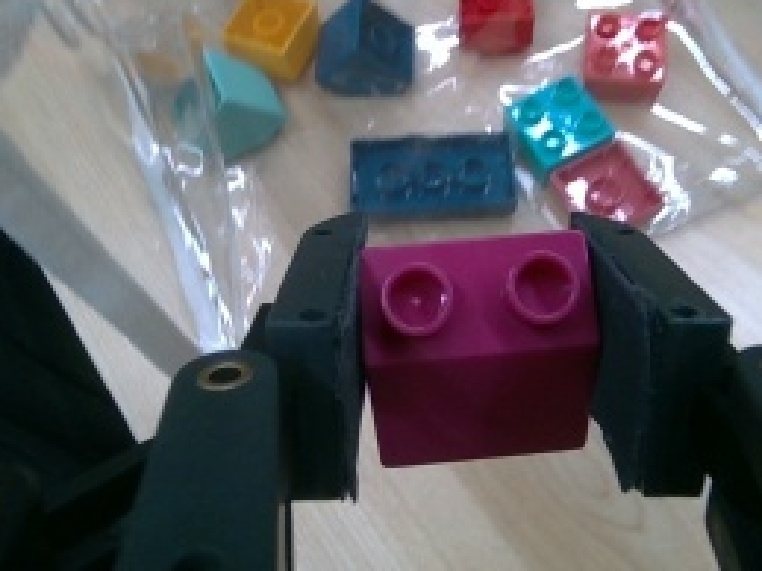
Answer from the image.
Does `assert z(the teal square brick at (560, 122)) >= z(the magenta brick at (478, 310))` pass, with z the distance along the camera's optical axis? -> yes
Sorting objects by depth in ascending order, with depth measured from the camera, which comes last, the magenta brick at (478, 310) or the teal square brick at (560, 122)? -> the teal square brick
